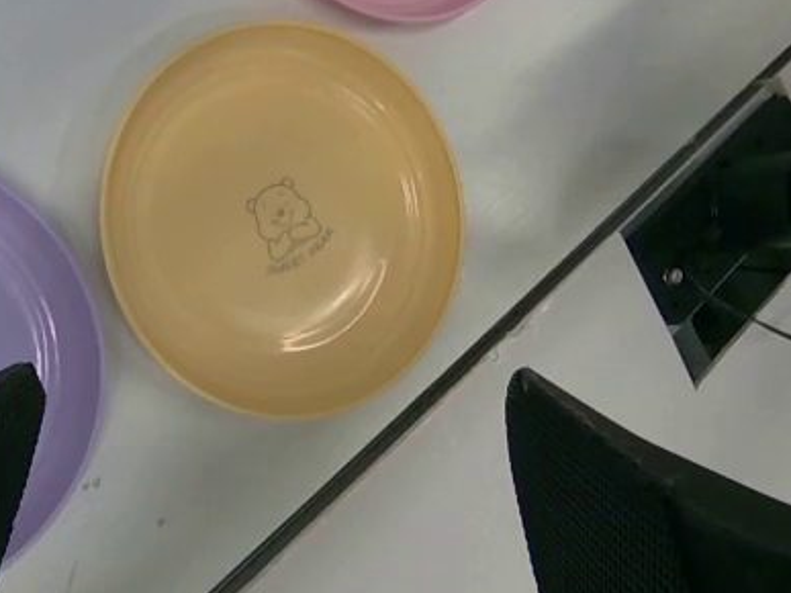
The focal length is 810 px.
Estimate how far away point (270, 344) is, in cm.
41.6
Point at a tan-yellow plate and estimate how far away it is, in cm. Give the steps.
Location: (281, 211)
Opposite edges: (149, 86), (418, 355)
Span in pixels = √((418 - 149)² + (355 - 86)²) = 380 px
Actual span ≈ 19.9 cm
Distance from the camera = focal length × actual span / span in pixels = 810 × 19.9 / 380 = 42.4 cm
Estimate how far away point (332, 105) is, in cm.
43.1
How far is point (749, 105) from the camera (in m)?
0.58
